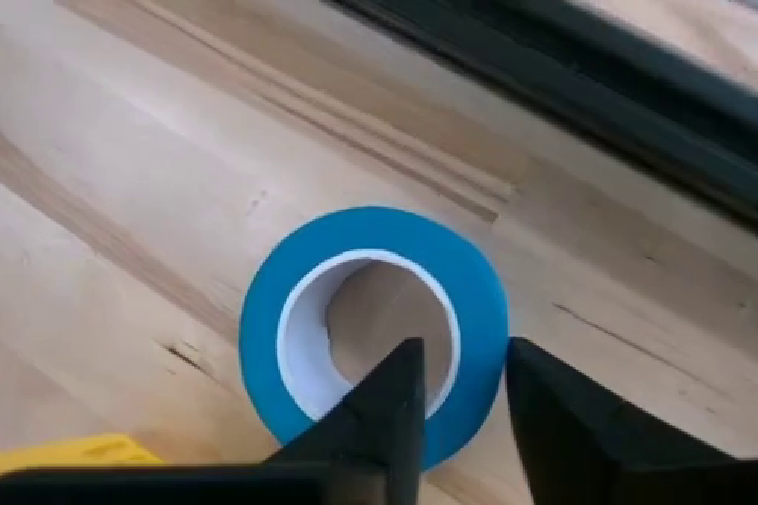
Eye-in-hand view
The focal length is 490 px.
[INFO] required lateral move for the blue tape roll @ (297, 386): Left
